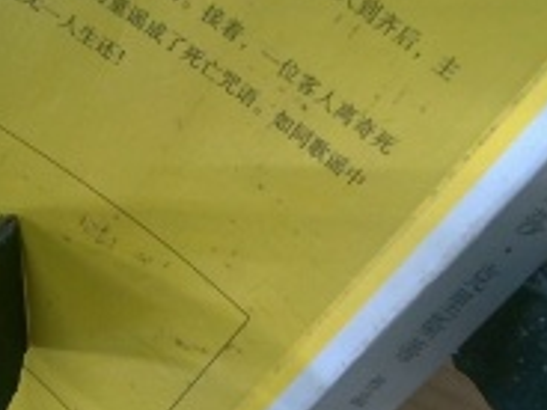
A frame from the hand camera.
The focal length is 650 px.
<question>What's the straight distance from point (492,366) over to the back cover located at (156,54)?</question>
<answer>2.4 inches</answer>
<question>Camera-to-back cover located at (156,54) range?</question>
<answer>3.6 inches</answer>
<question>From point (274,49), how far is point (221,256)?</question>
<answer>1.2 inches</answer>
<question>distance between point (503,72) and point (459,301)?</question>
<answer>1.2 inches</answer>
